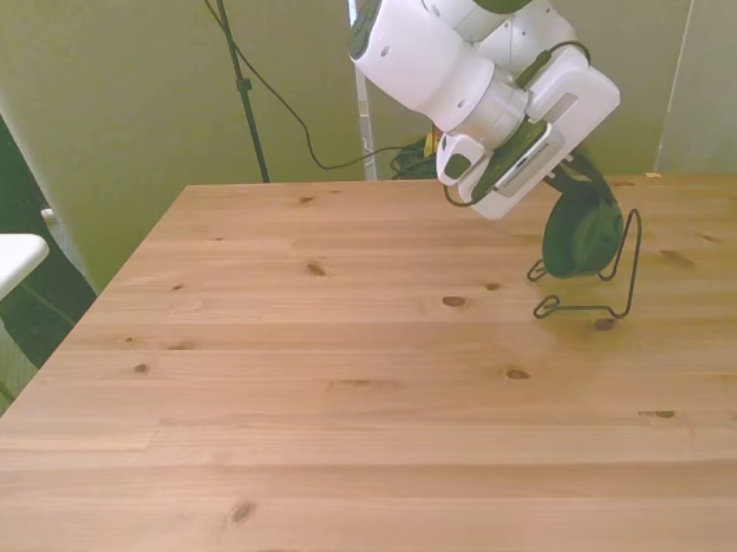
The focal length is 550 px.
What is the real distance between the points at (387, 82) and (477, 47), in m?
0.114
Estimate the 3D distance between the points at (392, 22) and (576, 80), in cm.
18.6
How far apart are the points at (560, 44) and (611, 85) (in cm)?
6.6
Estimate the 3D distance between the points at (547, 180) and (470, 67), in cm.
16.5
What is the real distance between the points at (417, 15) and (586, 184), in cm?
26.4
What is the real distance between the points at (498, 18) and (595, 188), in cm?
21.9
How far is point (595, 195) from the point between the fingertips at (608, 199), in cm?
2.5
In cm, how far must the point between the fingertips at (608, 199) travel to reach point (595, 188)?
3.5
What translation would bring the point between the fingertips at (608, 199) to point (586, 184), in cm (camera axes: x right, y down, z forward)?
-3.4, -1.6, -2.7
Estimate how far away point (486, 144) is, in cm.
54.7
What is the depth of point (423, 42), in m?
0.493
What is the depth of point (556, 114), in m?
0.555
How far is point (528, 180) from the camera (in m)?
0.601
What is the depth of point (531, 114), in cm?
55.2
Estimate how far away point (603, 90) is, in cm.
53.6
